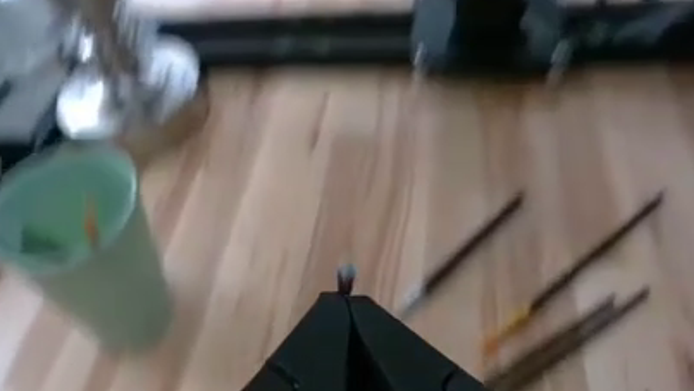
Query: Name the side of the thin dark paintbrush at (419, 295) where the pale green cup is, left or right.
Result: Left
Query: Would 'it's to the right of the thin dark paintbrush' be a correct hint for locating the pale green cup in this photo?
Result: No
